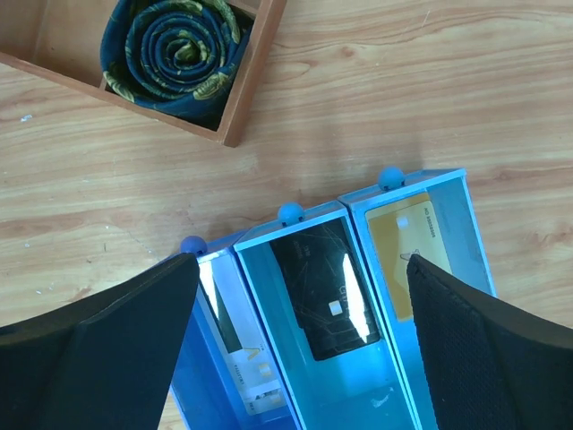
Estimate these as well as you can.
the surface at x=424, y=206 observed depth (centimeters) = 30.0
the surface at x=340, y=376 to the surface at x=20, y=413 depth separation (centimeters) = 25.9
the surface at x=436, y=107 observed depth (centimeters) = 29.7
closer: the surface at x=559, y=116 or the surface at x=474, y=323 = surface at x=474, y=323
dist the surface at x=559, y=116 to the surface at x=20, y=413 (centimeters) = 36.3
the surface at x=255, y=105 distance to camera (centimeters) = 30.6
measured distance the surface at x=474, y=323 to the surface at x=255, y=105 (centimeters) = 25.7
